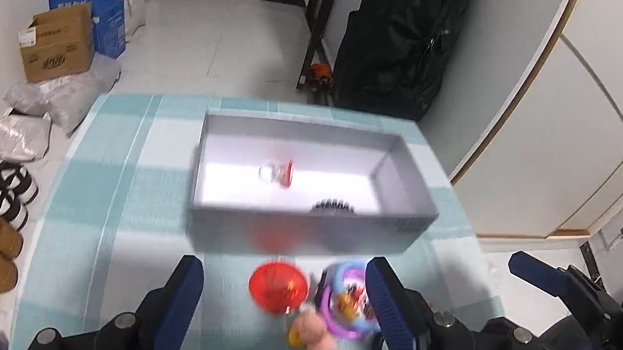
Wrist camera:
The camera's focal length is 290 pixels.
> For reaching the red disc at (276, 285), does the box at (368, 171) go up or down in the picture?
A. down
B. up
A
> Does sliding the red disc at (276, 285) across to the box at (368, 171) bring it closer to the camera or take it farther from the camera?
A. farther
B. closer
A
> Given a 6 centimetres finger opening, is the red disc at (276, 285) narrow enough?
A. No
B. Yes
B
